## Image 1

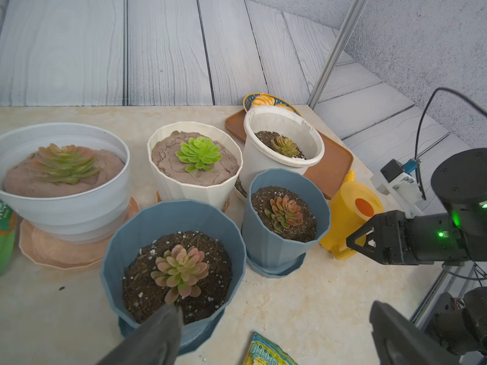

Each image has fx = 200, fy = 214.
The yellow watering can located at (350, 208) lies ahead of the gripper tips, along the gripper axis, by 25.1 centimetres.
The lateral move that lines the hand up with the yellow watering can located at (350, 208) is 14.4 centimetres to the right.
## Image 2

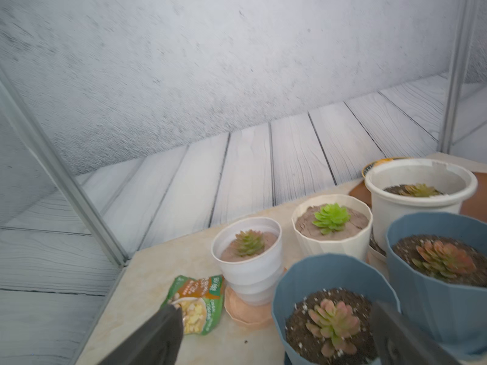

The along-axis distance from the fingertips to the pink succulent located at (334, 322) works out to 8.7 centimetres.
